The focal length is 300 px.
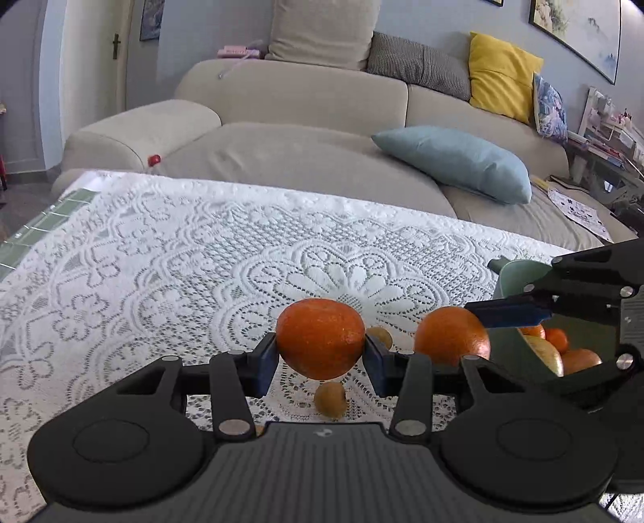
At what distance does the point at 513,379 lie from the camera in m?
0.074

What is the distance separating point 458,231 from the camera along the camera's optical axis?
0.493 meters

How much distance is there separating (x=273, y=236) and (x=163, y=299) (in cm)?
16.9

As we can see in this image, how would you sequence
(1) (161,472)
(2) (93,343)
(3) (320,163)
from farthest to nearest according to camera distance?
1. (3) (320,163)
2. (2) (93,343)
3. (1) (161,472)

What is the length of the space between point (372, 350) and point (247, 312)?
17.0cm

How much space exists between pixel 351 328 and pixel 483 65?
1.479 m

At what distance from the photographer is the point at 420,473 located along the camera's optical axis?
0.143ft

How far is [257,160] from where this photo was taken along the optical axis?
619 mm

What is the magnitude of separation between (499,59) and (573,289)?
1.469m

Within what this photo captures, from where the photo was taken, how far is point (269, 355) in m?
0.125

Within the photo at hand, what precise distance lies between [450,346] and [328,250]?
0.249 m

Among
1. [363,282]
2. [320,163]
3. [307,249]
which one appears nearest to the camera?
[363,282]

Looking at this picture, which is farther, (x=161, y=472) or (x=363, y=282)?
(x=363, y=282)

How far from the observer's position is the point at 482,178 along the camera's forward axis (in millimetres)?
650

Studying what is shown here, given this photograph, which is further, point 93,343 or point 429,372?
point 93,343

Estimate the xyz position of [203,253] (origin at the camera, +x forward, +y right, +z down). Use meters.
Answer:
(0.332, -0.140, -0.017)

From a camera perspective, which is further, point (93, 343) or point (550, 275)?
point (93, 343)

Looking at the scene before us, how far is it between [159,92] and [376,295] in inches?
60.88

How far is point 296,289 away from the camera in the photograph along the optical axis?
1.002 ft

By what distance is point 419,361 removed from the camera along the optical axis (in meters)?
0.100

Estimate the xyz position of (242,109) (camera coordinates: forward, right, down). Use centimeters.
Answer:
(105.8, -32.4, -64.0)

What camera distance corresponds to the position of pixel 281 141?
74.7 cm

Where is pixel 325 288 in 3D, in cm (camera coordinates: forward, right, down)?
(31.4, 0.3, 2.1)
